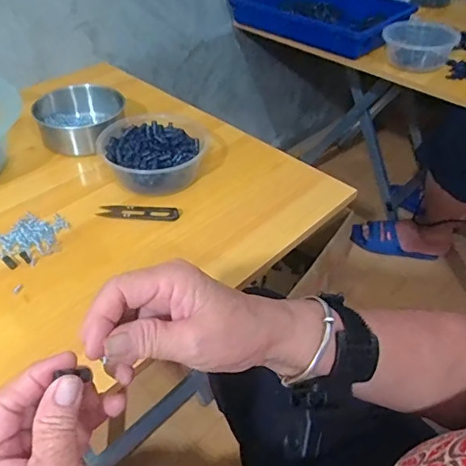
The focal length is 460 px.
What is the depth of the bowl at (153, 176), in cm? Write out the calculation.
Edge pixels: (96, 148), (209, 148)
Physical size ≈ 15.1 cm
Apparent size = 209 − 96 = 113 px
Distance = focal length × physical size ÷ apparent size = 460 × 15.1 ÷ 113 = 61.5 cm
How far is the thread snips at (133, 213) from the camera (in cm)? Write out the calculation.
Edge pixels: (97, 212), (180, 216)
Physical size ≈ 10.2 cm
Apparent size = √((180 − 97)² + (216 − 212)²) = 83 px
Distance = focal length × physical size ÷ apparent size = 460 × 10.2 ÷ 83 = 56.5 cm
